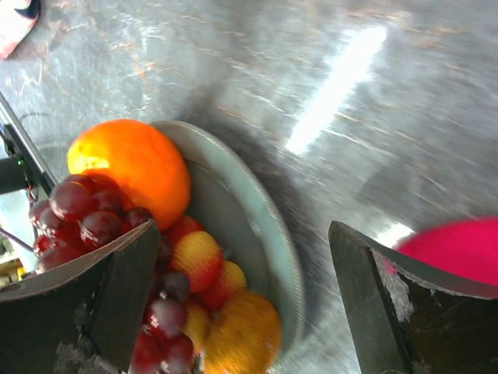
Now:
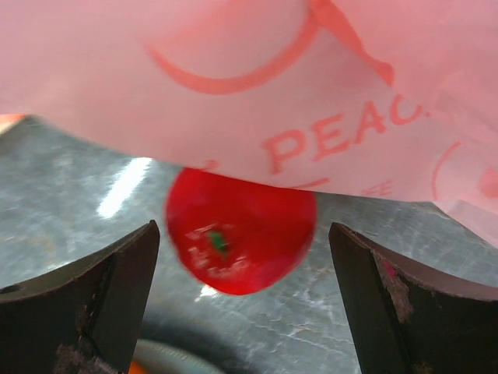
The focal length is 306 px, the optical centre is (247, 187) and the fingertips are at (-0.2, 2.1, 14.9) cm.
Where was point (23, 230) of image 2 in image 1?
[120, 37]
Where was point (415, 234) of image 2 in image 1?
out of view
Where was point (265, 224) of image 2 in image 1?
out of view
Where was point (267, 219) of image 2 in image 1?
out of view
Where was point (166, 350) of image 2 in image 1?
[193, 128]
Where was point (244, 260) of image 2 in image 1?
out of view
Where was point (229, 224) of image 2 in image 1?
out of view
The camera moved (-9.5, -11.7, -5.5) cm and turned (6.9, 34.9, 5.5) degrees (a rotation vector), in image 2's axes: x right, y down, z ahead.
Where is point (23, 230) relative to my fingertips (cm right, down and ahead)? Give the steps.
Same point in image 1: (120, 37)
Lens distortion: small
Without the rotation = (120, 37) rotated by (-6.9, -34.9, -5.5) degrees = (-232, 28)
Parallax in x = -232 - 23 = -255 px
Pixels from centre = -232 - 247 = -479 px
Depth = (focal length * move right - pixels from centre * move ahead) / parallax = (306 * (-9.5) - (-479) * (-5.5)) / (-255) = (-2907 - 2634.5) / (-255) = -5541.5 / (-255) = 21.7 cm
Right of the camera: about -16.1 cm
Down from the camera: about 3.1 cm
From the fingertips = (right, down, depth) - fingertips = (-16.1, 3.1, 21.7) - (-0.2, 2.1, 14.9) = (-15.9, 1.0, 6.8) cm
Between the fingers? no
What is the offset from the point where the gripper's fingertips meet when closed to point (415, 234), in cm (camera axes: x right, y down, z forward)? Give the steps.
Same point in image 1: out of view, so can't triangulate
Depth: about 19.1 cm
Right of the camera = (x - centre x) * depth / focal length = (415 - 247) * 19.1 / 306 = 10.5 cm
Down from the camera = (y - centre y) * depth / focal length = (234 - 187) * 19.1 / 306 = 2.9 cm
From the fingertips = (right, down, depth) - fingertips = (10.5, 2.9, 19.1) - (-0.2, 2.1, 14.9) = (10.7, 0.8, 4.2) cm
Between the fingers? no
